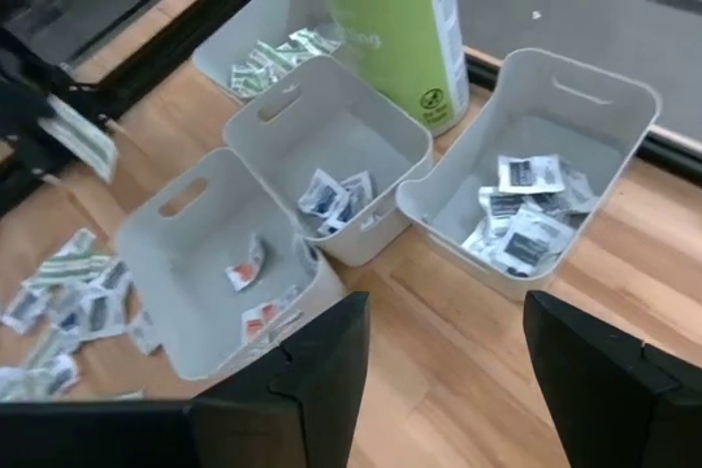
Determine whether the white packet @ (x=531, y=174) is within 70cm of the end-effector fingertips. Write 1 for yes and 0 for no.
1
